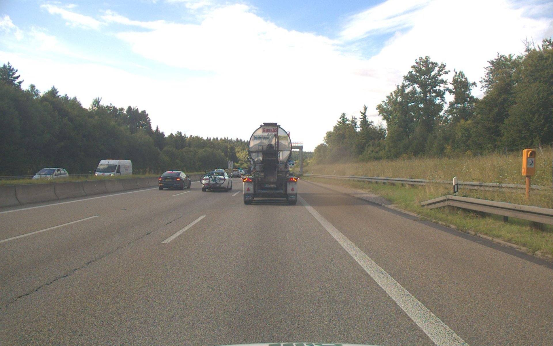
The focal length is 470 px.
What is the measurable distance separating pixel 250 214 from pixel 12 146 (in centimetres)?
5343

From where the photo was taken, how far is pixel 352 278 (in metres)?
6.59

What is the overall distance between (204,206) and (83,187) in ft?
33.8

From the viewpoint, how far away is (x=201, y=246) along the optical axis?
9.47m

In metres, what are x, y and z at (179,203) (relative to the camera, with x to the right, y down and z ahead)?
(-4.70, 1.46, 21.41)

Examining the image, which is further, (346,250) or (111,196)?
(111,196)

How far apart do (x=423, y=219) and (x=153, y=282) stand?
10.8 m

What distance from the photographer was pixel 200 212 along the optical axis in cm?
1726

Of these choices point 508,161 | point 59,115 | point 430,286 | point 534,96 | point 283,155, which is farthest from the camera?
point 59,115

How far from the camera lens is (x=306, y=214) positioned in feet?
54.0

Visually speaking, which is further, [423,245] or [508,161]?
[508,161]

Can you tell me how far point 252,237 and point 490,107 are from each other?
72931 mm

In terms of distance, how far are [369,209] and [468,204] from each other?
5496mm

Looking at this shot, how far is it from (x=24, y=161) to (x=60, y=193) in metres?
40.9

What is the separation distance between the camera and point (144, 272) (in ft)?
22.6

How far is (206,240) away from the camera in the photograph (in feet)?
33.4

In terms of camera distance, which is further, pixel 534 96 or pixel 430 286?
pixel 534 96

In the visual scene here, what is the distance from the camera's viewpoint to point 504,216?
1208 centimetres

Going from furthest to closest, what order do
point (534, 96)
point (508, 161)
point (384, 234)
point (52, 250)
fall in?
point (534, 96) → point (508, 161) → point (384, 234) → point (52, 250)

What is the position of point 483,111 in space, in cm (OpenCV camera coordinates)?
(3265, -904, 7490)

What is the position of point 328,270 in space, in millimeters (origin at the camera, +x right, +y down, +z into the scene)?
(734, 1485, 7232)

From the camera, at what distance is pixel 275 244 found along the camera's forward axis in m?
9.60

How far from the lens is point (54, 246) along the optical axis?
940 cm
